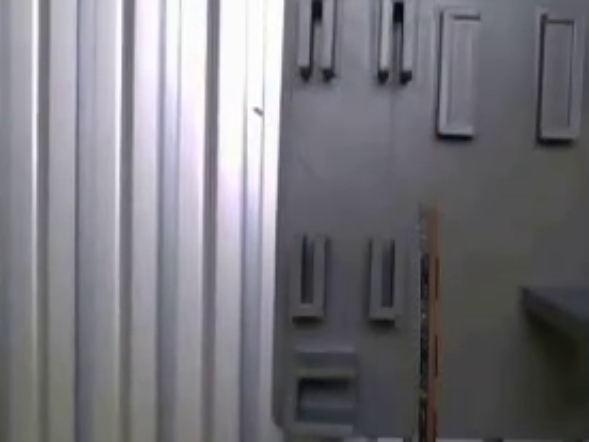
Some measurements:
Between point (x=246, y=361) and point (x=233, y=428), how far is it (centimeters)?
3.3 centimeters
How far is point (x=468, y=197) located from point (x=291, y=321) (centimeters)?
10.1 centimeters
Point (x=363, y=197) — depth (centimeters)?
39.4 centimeters
What's the as-the-crow-flies distance from point (x=474, y=60) to point (x=363, y=197) (centimeters)?
8.0 centimeters
